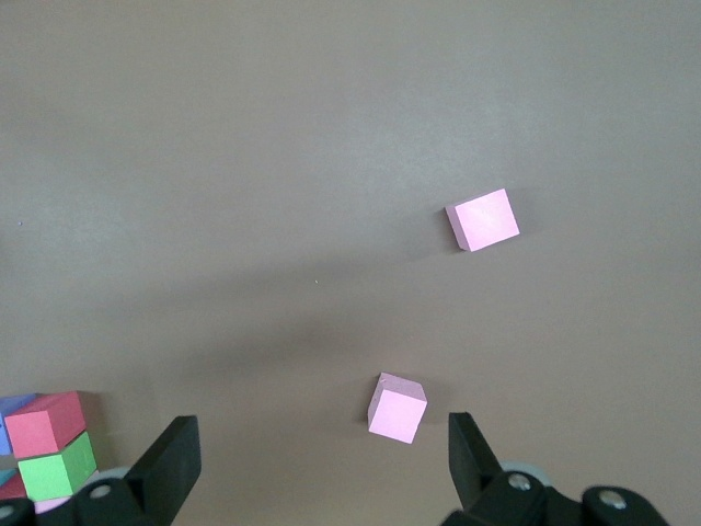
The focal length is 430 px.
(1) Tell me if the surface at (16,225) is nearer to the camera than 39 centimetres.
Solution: No.
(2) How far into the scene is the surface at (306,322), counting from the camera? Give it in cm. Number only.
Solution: 59.1
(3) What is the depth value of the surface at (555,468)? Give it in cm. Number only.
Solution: 61.2
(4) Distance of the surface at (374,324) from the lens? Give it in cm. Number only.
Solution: 58.9
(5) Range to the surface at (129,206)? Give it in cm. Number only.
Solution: 57.5
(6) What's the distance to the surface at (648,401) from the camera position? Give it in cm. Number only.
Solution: 59.6
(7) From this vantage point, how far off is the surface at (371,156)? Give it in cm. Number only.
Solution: 55.9
